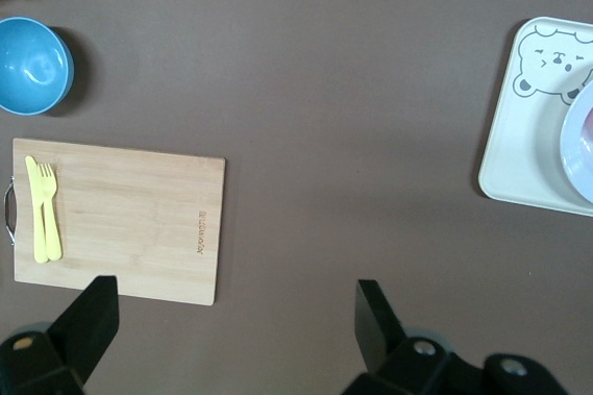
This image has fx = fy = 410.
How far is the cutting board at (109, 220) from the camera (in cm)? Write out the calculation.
Real size ≈ 32.3 cm
Endpoints: (16, 211), (219, 232)
Size in the image = √((219 − 16)² + (232 − 211)²) = 204 px
Depth = focal length × real size ÷ size in the image = 410 × 32.3 ÷ 204 = 64.9 cm
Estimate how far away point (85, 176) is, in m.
0.617
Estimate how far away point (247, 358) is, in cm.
66.3
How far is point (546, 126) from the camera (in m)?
0.582
